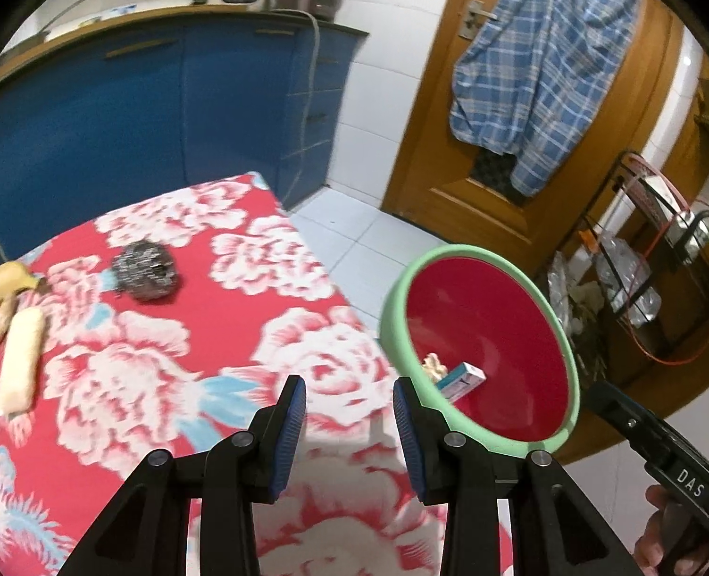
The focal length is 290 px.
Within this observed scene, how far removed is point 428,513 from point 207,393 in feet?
0.495

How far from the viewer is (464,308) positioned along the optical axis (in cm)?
38.3

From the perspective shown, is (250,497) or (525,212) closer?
(250,497)

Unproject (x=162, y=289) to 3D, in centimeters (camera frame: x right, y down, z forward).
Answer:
(-13.6, -0.1, 17.4)

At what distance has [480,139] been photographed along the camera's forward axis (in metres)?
0.874

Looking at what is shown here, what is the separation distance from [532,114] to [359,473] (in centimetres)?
106.0

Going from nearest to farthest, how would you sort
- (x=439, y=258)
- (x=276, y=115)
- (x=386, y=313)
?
(x=386, y=313) → (x=439, y=258) → (x=276, y=115)

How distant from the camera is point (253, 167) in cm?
80.4

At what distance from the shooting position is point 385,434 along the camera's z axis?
15.9 centimetres

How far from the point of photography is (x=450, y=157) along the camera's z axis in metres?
1.011

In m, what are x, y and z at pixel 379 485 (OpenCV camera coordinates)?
(0.015, 0.111, 0.137)

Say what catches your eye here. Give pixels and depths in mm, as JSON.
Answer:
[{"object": "box", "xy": [460, 381], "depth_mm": 407}, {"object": "bench", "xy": [227, 326], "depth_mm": 185}]

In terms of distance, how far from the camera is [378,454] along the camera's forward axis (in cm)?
15.0

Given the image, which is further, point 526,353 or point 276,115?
point 276,115

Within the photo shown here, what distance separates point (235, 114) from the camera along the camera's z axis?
2.008 feet

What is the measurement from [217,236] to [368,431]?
0.672ft

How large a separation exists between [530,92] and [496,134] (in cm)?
21.2

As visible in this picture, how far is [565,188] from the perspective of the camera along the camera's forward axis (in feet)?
2.772
